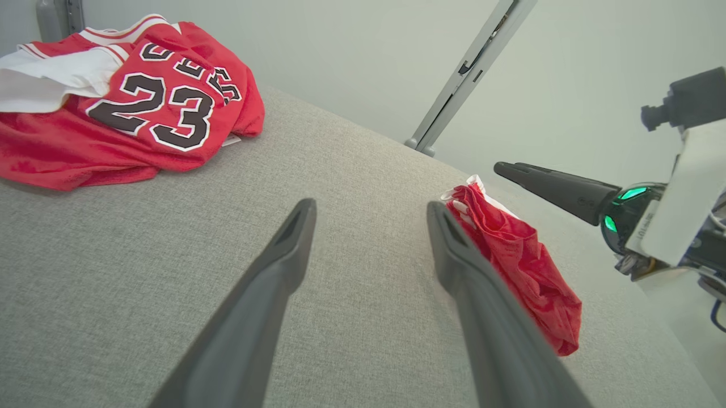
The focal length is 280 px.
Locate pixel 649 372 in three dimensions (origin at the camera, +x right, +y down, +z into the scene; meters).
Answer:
(0.401, 0.250, 0.357)

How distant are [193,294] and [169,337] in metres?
0.030

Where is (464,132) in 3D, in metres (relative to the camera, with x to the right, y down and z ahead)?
(0.318, -0.192, 0.863)

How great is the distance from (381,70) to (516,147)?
1.636ft

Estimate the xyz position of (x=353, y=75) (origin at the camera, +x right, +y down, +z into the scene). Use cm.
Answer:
(-2.8, -33.0, 76.6)

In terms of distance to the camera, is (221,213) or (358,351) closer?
(358,351)

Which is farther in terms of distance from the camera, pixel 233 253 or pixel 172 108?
pixel 172 108

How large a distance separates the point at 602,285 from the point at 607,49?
2.032 ft

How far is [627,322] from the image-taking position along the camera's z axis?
0.414m

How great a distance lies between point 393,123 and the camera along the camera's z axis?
33.61 inches

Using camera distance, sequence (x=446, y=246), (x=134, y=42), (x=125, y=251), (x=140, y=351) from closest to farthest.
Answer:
(x=446, y=246), (x=140, y=351), (x=125, y=251), (x=134, y=42)

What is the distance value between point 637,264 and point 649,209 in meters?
0.045

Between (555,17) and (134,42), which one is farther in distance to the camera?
(555,17)

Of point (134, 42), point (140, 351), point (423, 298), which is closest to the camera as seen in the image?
point (140, 351)

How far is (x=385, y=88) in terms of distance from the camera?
785mm

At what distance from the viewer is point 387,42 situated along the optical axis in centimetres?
71.0

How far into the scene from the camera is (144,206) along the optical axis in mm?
218

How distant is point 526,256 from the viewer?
26.5 centimetres

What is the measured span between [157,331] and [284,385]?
0.297 ft

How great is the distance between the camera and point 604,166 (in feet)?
2.944

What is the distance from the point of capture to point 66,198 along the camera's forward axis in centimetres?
19.7

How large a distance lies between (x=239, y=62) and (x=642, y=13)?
92.4 centimetres

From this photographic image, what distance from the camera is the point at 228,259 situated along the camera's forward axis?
0.218 meters
